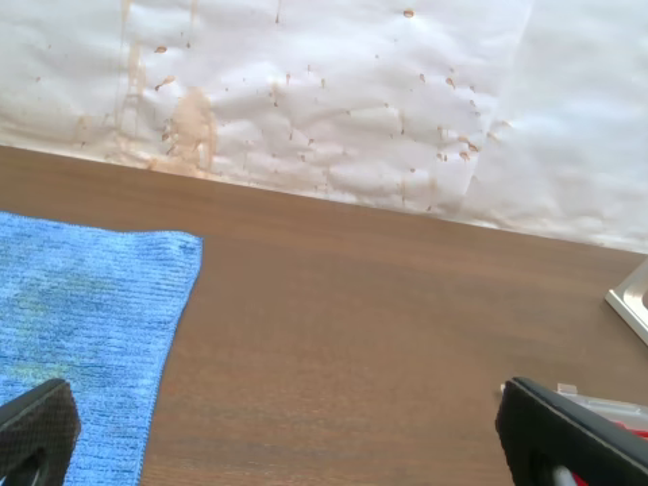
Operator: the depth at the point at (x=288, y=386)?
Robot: In camera coordinates, the point at (x=288, y=386) has a depth of 31.6 cm.
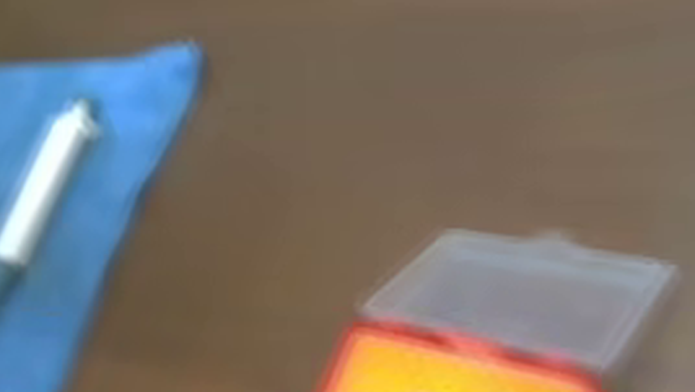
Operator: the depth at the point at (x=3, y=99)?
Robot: In camera coordinates, the point at (x=3, y=99) has a depth of 76.6 cm.
